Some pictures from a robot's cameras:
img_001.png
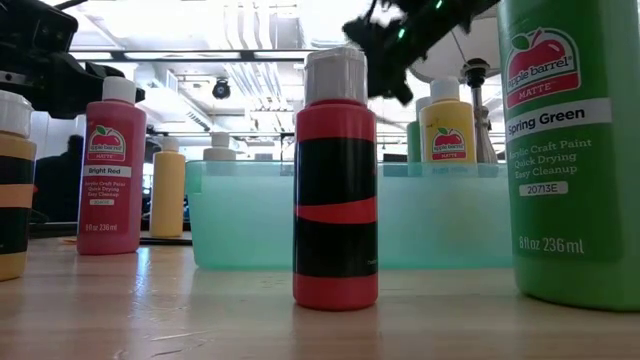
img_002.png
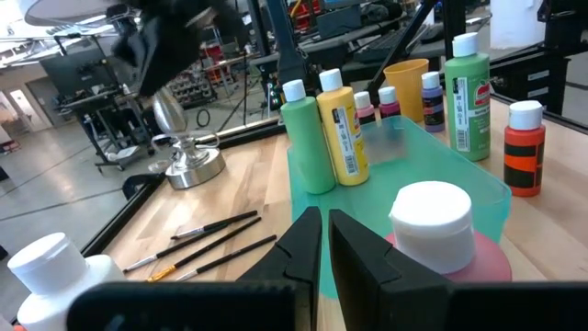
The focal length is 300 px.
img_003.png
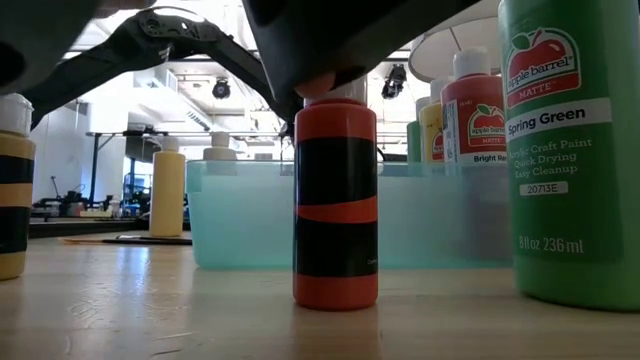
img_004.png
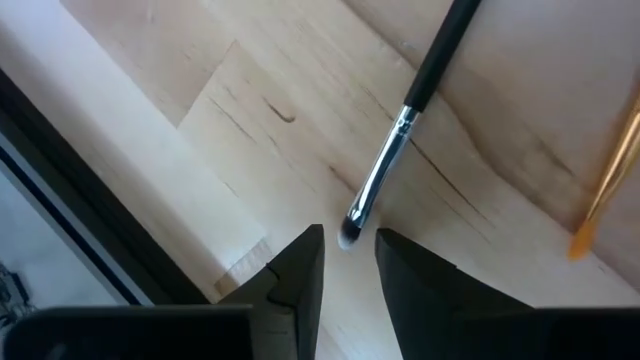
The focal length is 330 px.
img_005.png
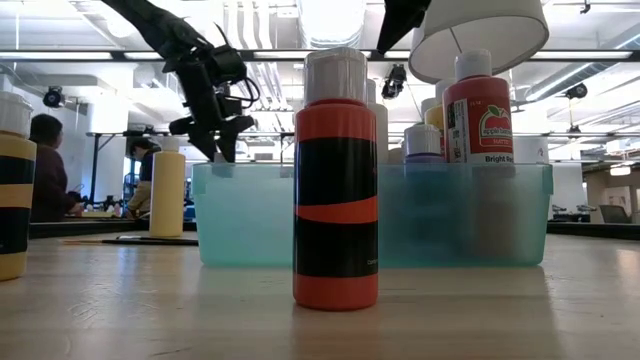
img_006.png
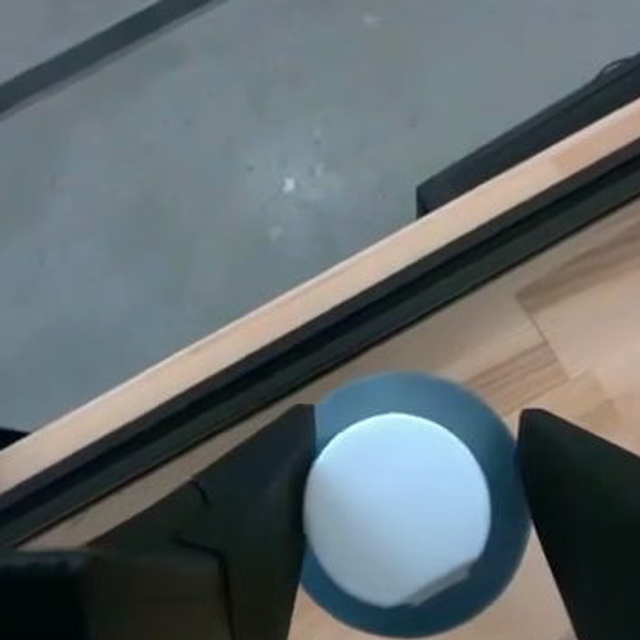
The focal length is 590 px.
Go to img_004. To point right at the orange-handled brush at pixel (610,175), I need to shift sixty-two millimetres to the right and thirty millimetres up.
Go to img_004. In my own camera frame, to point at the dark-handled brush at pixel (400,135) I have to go up.
